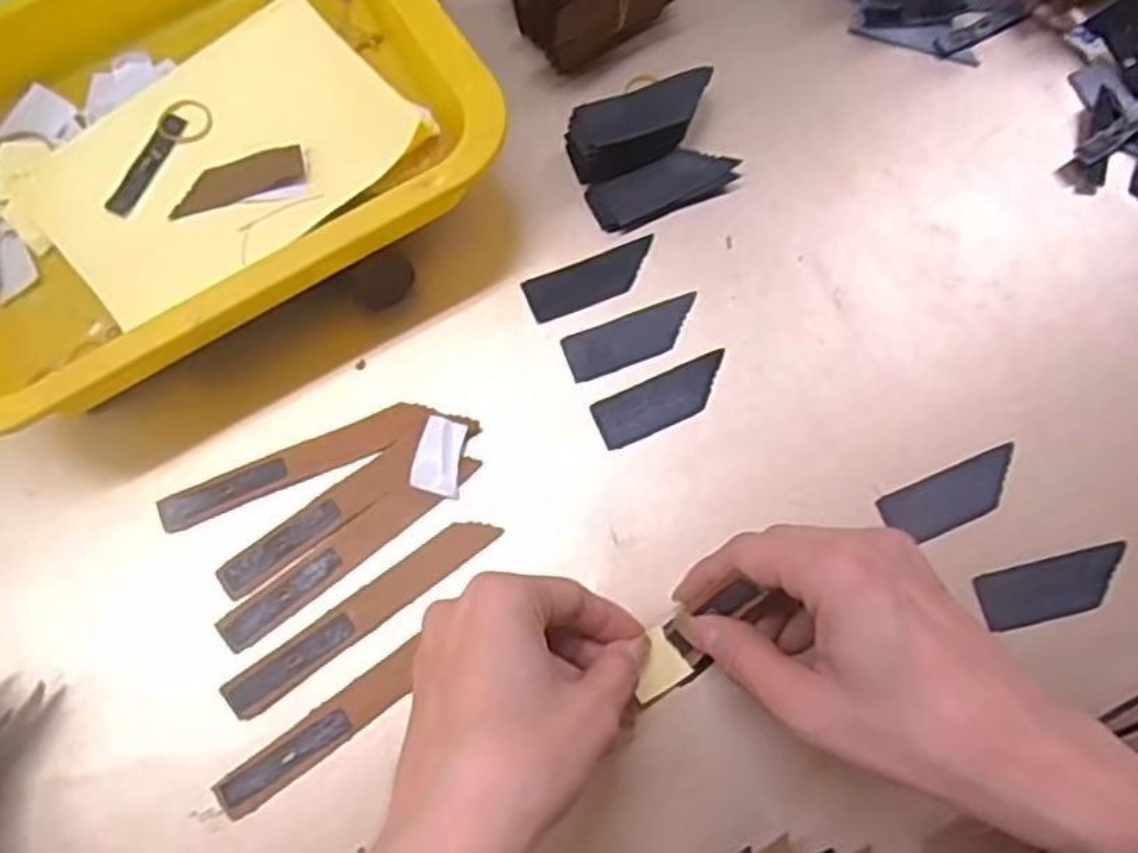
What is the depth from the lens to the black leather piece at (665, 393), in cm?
36.6
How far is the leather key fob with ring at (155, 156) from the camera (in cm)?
37.5
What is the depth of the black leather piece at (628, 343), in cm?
37.4
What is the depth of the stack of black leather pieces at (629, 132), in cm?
39.5
